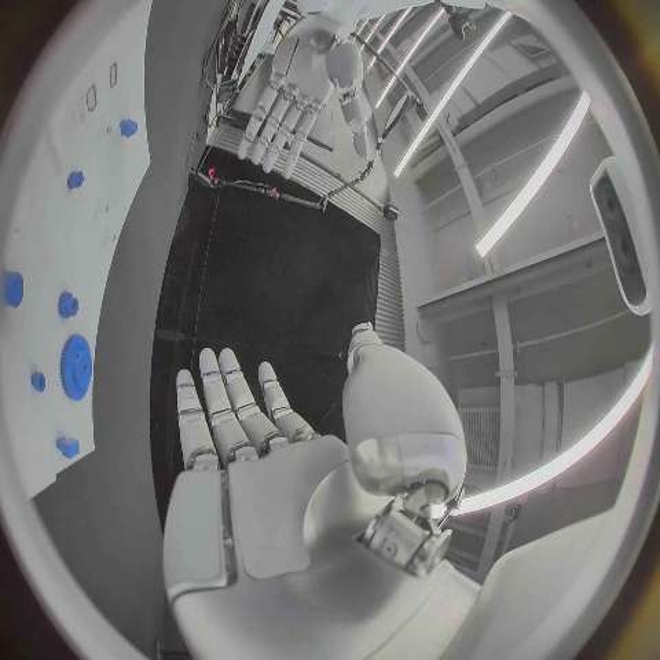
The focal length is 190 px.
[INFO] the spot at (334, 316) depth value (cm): 114.9
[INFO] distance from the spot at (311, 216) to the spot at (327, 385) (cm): 84.2
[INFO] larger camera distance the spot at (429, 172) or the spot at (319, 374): spot at (429, 172)
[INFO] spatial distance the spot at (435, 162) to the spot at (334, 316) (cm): 309.4
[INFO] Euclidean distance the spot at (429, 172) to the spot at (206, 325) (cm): 359.5
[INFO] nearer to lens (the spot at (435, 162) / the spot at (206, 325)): spot at (206, 325)
